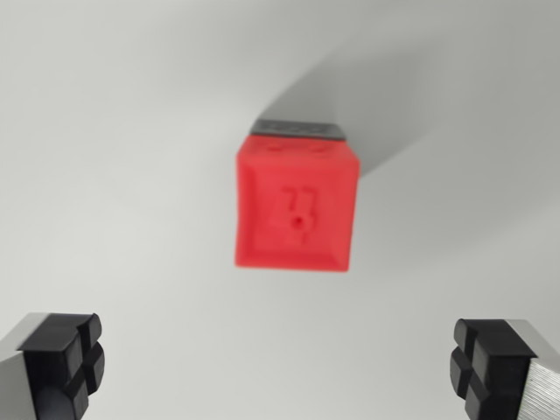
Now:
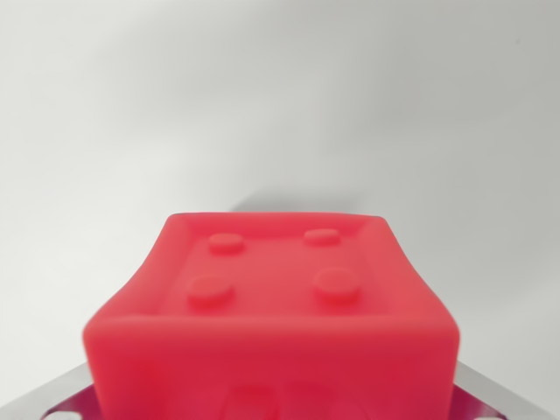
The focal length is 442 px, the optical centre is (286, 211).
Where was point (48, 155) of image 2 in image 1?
[134, 45]
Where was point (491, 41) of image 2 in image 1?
out of view
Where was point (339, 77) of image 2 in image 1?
out of view
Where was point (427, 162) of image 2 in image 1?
[439, 54]
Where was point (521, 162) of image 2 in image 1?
[514, 55]
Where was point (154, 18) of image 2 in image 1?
out of view
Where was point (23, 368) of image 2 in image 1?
[102, 234]
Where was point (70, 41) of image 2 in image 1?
out of view
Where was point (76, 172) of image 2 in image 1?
[156, 61]
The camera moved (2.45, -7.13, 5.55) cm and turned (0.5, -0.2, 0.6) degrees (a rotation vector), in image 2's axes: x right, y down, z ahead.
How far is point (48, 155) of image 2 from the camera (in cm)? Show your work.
In image 1: (134, 45)
Lens distortion: small
With the camera's turn undone = (134, 45) rotated by (-0.5, 0.2, -0.6) degrees = (135, 51)
Parallax in y = 51 − 155 = -104 px
Pixels from centre = 51 − 211 = -160 px
Depth = (focal length × move down − pixels from centre × move ahead) ÷ parallax = (442 × (-7.13) − (-160) × 5.55) ÷ (-104) = (-3151.46 − (-888)) ÷ (-104) = -2263.46 ÷ (-104) = 21.8 cm
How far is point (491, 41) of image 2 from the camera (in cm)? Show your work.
In image 1: out of view, so can't triangulate
Estimated depth ≈ 20.6 cm
